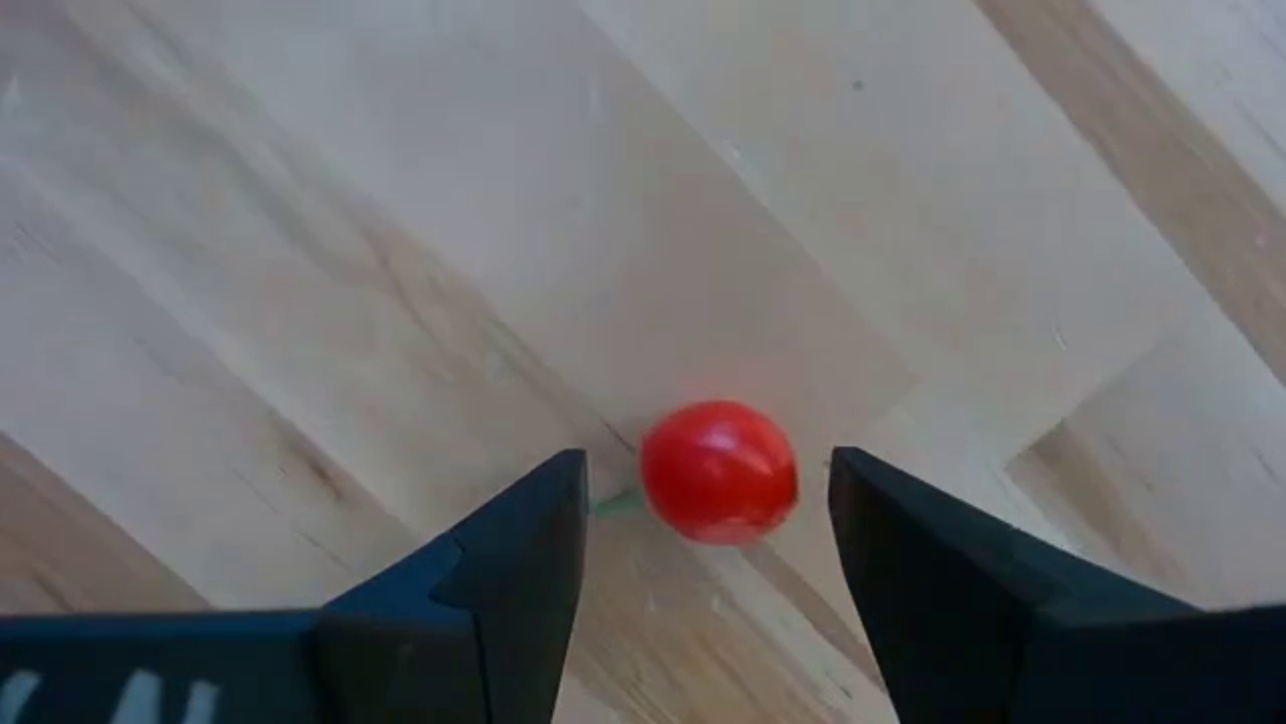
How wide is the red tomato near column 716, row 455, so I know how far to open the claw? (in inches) 1.0
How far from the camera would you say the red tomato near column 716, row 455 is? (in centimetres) 10.1
